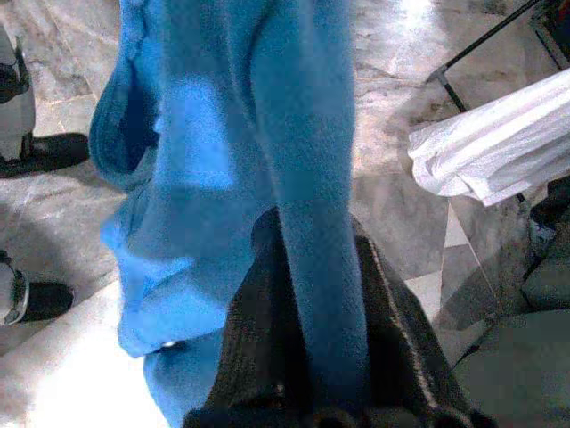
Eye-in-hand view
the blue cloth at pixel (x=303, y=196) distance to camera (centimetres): 6.0
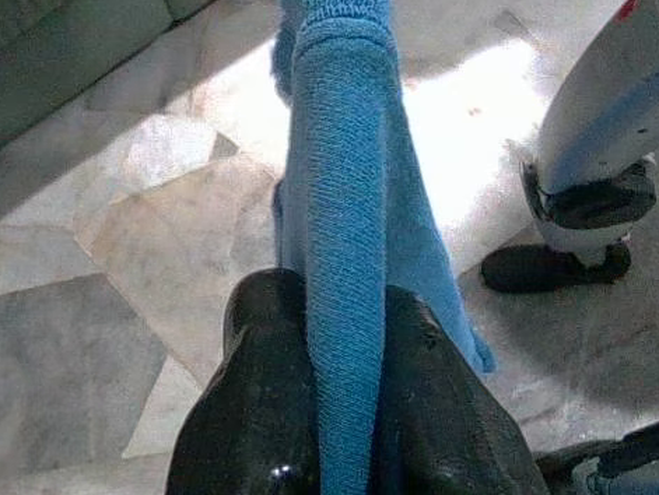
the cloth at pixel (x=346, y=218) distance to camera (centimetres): 7.3
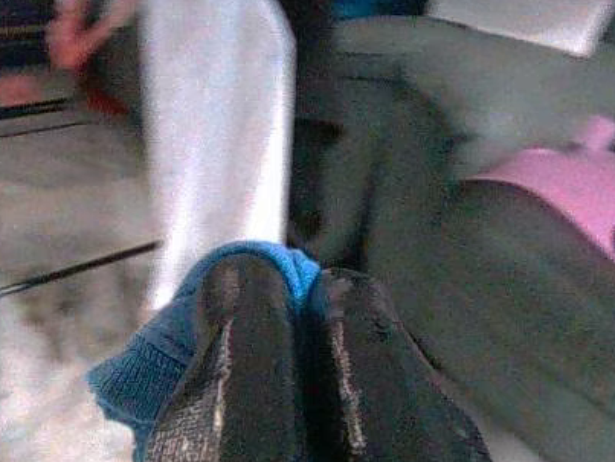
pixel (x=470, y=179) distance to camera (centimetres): 96.9
